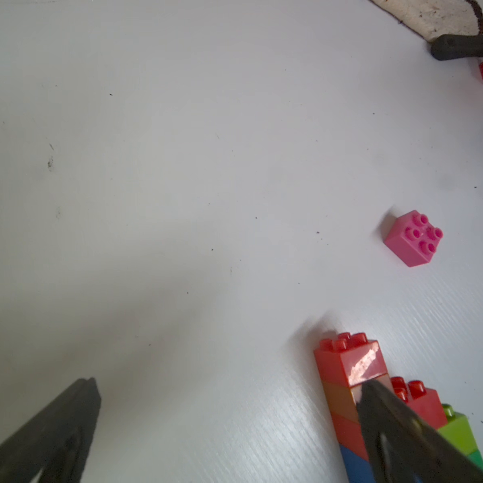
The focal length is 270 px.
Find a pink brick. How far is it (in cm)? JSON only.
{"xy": [413, 238], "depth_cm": 21.8}
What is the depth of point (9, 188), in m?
0.179
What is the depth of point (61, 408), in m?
0.078
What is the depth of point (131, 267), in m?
0.184
